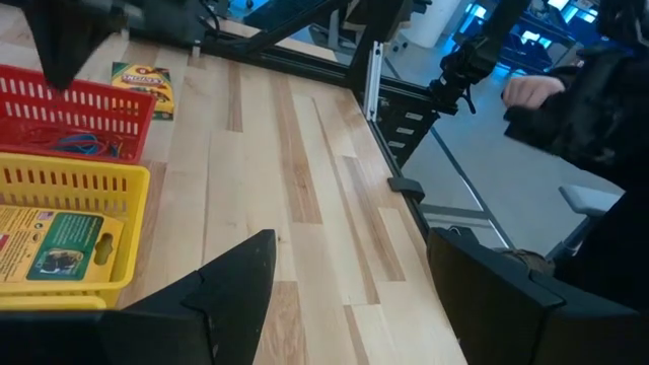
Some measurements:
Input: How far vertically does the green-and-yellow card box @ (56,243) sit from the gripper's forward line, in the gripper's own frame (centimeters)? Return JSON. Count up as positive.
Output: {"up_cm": -7.3}
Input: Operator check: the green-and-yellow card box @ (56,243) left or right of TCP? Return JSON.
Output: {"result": "left"}
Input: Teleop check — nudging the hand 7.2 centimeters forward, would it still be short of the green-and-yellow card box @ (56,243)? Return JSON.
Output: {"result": true}
